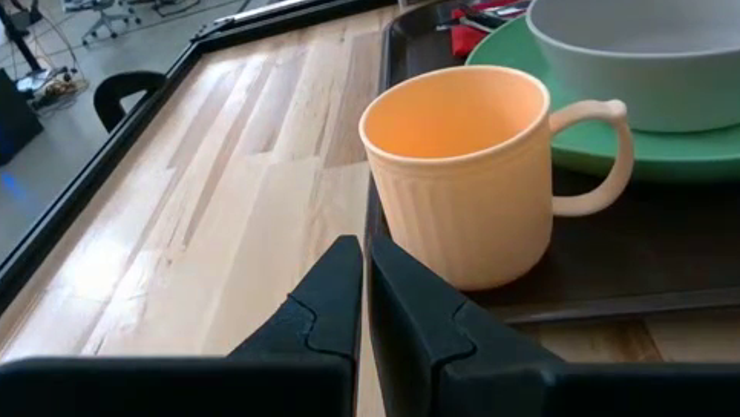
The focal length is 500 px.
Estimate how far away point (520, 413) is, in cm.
4.2
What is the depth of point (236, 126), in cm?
51.5
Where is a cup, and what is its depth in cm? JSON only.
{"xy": [458, 128], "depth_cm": 27.1}
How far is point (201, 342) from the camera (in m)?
0.29
